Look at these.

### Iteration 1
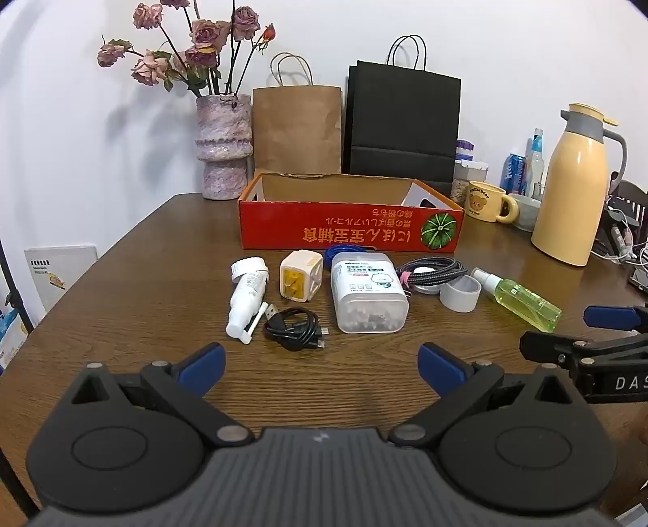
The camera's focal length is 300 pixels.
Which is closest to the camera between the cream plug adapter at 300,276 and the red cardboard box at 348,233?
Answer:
the cream plug adapter
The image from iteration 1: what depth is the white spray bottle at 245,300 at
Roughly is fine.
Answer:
~27 cm

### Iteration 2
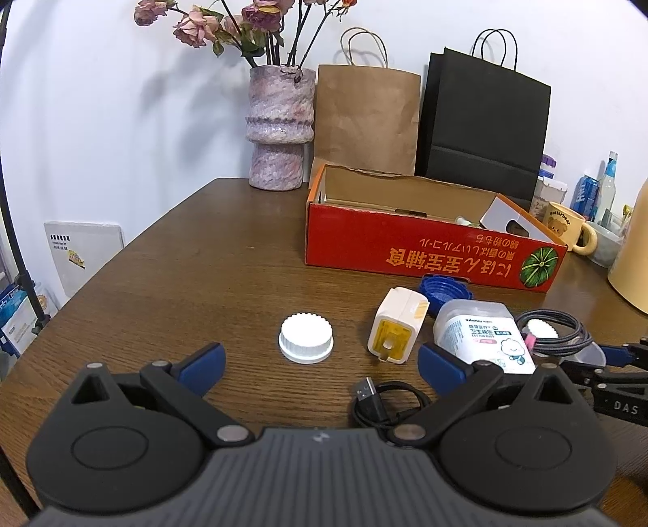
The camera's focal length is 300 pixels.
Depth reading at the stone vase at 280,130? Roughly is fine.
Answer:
~49 cm
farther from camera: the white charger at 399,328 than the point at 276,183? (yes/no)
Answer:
no
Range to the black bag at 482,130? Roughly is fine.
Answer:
~47 cm

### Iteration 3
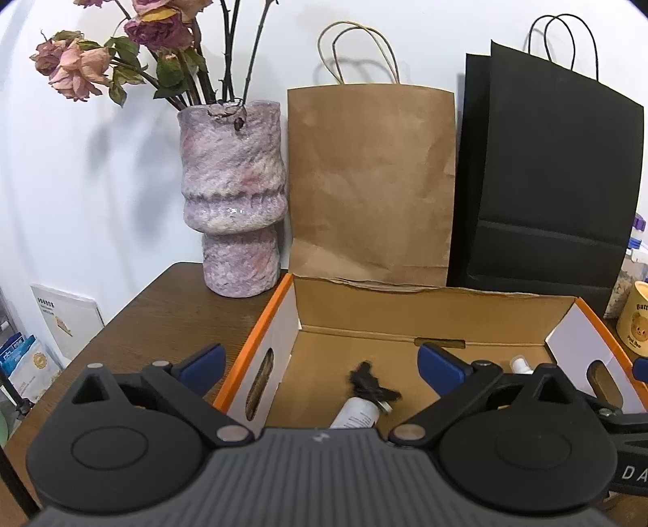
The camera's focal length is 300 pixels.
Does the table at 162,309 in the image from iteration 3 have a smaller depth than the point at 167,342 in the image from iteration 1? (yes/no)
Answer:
no
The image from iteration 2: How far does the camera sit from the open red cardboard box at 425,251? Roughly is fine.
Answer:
~31 cm
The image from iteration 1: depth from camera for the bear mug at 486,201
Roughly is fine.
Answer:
~61 cm
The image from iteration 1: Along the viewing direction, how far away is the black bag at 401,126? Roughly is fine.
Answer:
~60 cm
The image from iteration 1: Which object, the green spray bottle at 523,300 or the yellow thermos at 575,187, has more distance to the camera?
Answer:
the yellow thermos
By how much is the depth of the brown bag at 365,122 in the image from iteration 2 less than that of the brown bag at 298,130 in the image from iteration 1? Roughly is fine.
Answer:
11 cm
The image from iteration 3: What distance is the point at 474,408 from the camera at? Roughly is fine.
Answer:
~7 cm
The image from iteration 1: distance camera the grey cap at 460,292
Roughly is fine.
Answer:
~30 cm
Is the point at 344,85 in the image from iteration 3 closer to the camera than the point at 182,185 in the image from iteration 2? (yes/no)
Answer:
yes
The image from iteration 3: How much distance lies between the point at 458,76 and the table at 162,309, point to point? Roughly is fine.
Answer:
~50 cm
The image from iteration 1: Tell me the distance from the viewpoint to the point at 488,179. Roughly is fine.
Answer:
~79 cm
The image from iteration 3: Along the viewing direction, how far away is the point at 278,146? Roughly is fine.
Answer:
~33 cm
